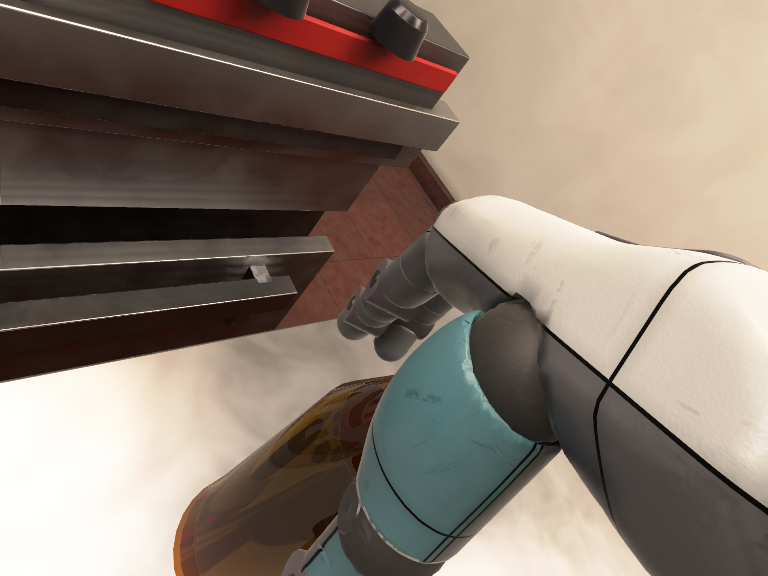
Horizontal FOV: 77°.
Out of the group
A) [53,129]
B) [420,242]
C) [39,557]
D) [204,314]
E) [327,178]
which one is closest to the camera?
[420,242]

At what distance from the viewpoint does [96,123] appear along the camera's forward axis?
1.262 feet

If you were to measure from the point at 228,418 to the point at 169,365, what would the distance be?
0.150 feet

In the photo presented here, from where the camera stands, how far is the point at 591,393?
0.08 m

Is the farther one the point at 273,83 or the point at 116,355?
the point at 116,355

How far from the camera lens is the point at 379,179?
2305mm

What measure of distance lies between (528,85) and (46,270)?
209.2 centimetres

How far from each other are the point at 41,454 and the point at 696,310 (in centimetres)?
26.1

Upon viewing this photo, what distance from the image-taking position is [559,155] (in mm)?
2035

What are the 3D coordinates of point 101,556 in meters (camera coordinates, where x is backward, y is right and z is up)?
(-0.209, -0.123, -0.117)

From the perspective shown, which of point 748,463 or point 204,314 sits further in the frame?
point 204,314

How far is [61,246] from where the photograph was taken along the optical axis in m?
0.47

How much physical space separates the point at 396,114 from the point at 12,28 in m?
0.34

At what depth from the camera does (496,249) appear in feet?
0.38

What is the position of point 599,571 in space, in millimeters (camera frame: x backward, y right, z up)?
(-370, 166, -218)

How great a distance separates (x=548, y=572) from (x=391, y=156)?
0.47 m

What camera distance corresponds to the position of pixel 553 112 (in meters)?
2.04

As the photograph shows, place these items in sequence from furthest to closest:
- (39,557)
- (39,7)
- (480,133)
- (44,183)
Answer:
1. (480,133)
2. (44,183)
3. (39,7)
4. (39,557)

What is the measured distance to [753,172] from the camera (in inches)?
62.67

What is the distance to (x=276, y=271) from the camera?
0.66 metres

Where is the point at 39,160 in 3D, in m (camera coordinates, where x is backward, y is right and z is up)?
(-0.398, -0.286, 0.106)

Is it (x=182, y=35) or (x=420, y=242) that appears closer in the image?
(x=420, y=242)

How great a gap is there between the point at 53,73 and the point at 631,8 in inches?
81.59
